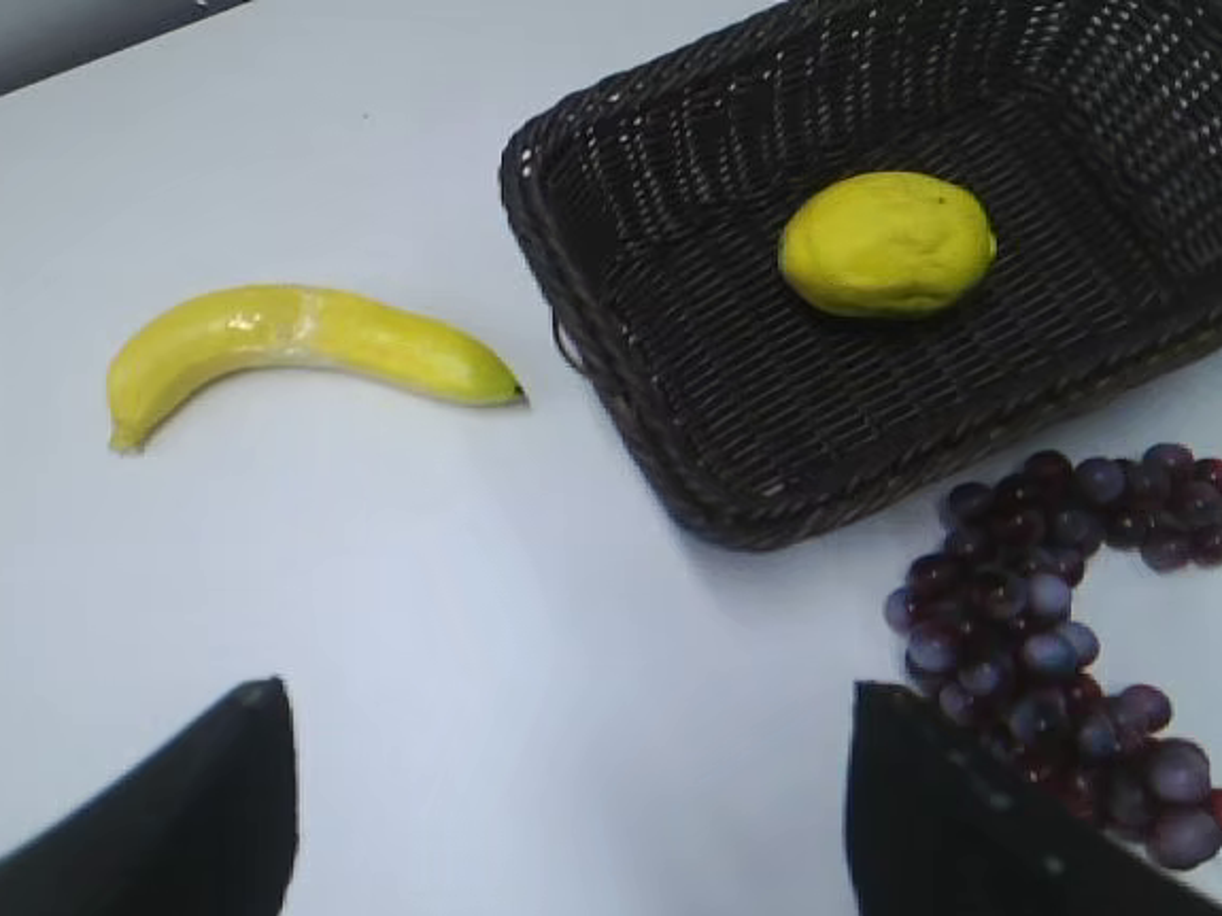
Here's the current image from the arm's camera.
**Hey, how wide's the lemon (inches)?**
About 2.4 in.

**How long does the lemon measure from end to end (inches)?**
About 3.5 in.

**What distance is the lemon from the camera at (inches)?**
About 17.0 in.

